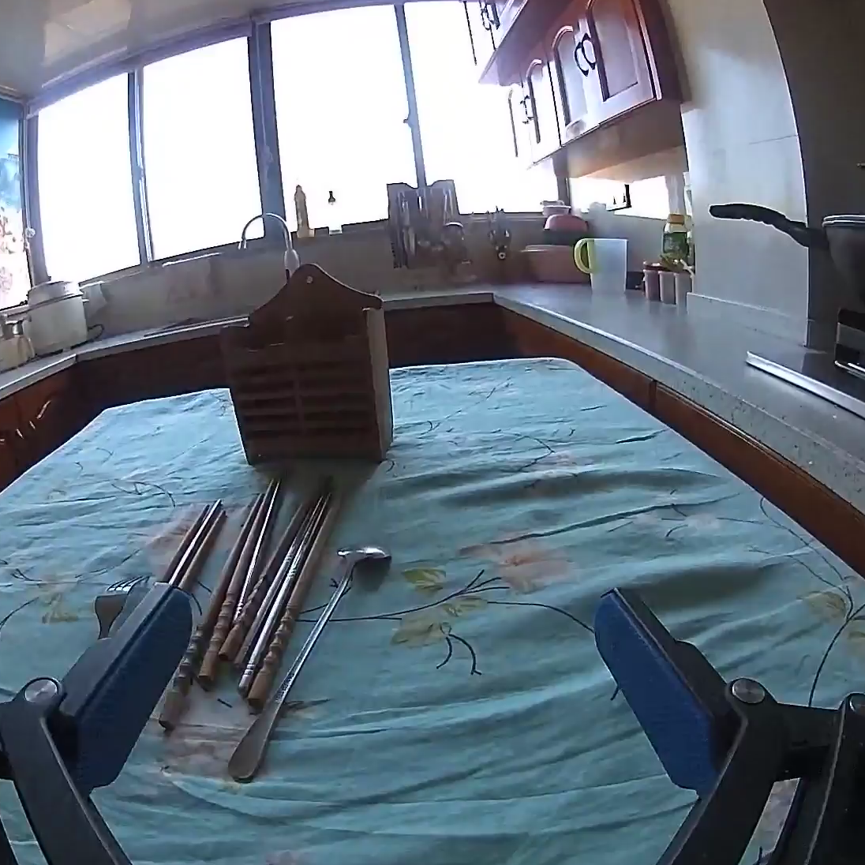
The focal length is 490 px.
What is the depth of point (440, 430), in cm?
45.1
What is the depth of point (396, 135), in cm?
171.1
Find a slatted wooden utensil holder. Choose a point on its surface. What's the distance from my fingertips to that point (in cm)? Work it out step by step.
Where the fingertips would meet: pixel (392, 580), depth ~ 12.9 cm
Slatted wooden utensil holder: pixel (307, 366), depth ~ 39.9 cm
Ahead = object depth - fingertip depth = 39.9 - 12.9 = 27.0 cm
Right of the fingertips ~ -6.9 cm
Down from the fingertips ~ -10.4 cm
Distance = sqrt(ahead**2 + right**2 + down**2) = sqrt(27.0**2 + (-6.9)**2 + (-10.4)**2) = 29.7 cm
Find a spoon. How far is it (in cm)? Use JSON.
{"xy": [245, 762], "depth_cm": 16.6}
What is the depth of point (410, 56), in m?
1.561
